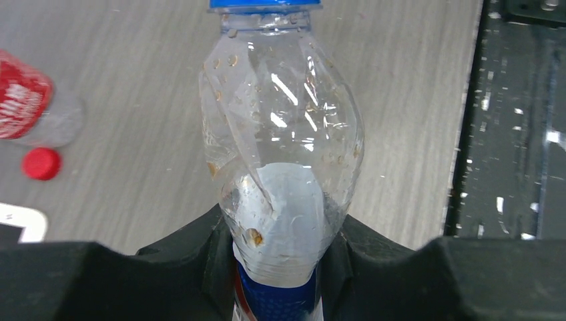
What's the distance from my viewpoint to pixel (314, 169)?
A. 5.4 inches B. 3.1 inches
B
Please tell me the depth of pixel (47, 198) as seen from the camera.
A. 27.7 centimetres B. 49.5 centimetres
A
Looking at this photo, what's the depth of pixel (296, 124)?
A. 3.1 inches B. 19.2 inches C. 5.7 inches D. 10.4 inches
A
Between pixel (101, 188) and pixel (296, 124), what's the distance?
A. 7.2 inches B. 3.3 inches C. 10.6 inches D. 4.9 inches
C
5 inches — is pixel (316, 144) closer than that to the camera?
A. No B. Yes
B
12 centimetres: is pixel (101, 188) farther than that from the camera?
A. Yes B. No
A
